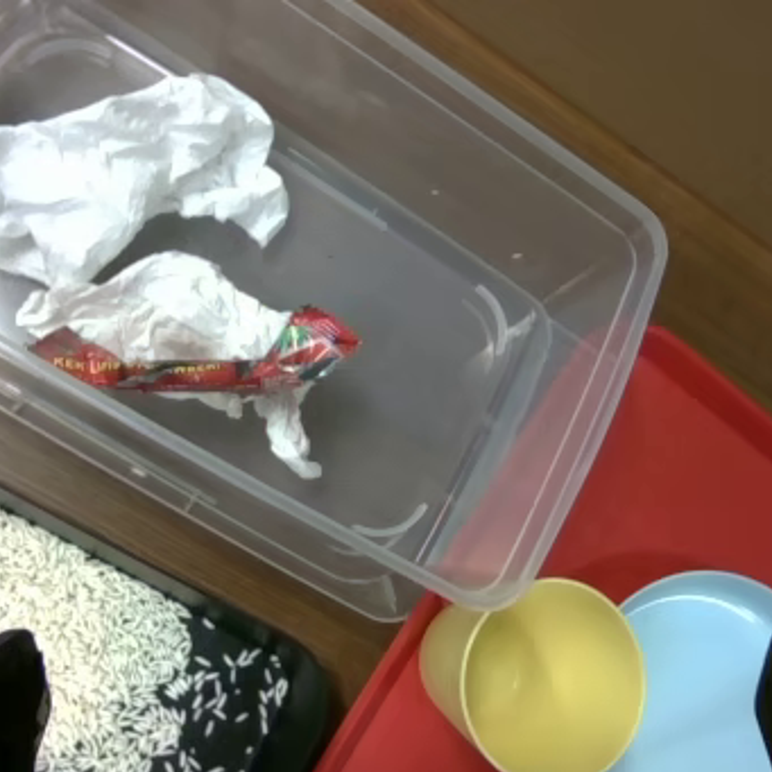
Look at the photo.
[request] For a narrow frame that holds only half the photo, left or right, which half should go in so the part of the plate at pixel (707, 614) is excluded?
[reply] left
[request] Imagine a barrier running down the right edge of the frame. Which would be nearer to it sideways, the red wrapper at pixel (313, 342) or the yellow cup at pixel (535, 680)?
[reply] the yellow cup
[request] If you ran np.fliplr on the photo, which side would the yellow cup at pixel (535, 680) appear on, left or right?
[reply] left
[request] Stitching this image onto the right end of a panorama, would the red tray at pixel (712, 496) sit nearer the stitch line than the far edge?
[reply] no
